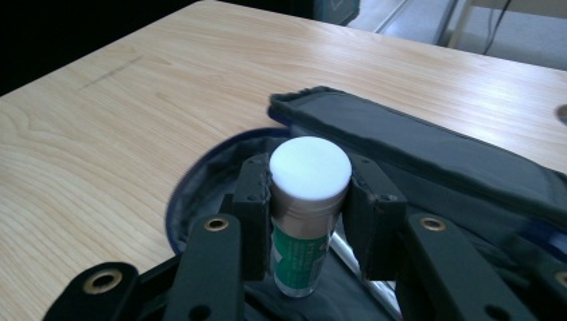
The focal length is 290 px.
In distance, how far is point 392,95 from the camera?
296 millimetres

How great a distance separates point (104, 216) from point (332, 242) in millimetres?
169

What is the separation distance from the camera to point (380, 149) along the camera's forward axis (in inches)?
7.29

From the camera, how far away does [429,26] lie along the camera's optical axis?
1647 millimetres

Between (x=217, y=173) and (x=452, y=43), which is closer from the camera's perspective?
(x=217, y=173)

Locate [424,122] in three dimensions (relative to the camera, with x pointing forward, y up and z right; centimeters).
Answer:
(24.2, 3.2, 11.8)

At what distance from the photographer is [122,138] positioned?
275 millimetres

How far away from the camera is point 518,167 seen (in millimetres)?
189

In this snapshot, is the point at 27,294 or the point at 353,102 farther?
the point at 353,102

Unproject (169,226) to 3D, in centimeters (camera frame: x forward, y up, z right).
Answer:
(15.8, -3.6, -6.2)

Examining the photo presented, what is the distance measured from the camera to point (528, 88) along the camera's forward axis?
29.1 cm

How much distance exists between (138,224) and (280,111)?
13.4 centimetres

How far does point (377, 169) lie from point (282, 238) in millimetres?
41

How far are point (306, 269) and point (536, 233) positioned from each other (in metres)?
0.127

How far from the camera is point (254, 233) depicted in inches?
2.97

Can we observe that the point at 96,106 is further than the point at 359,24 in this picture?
No

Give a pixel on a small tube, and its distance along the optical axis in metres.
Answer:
(306, 221), 0.091 metres

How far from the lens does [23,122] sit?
0.301m
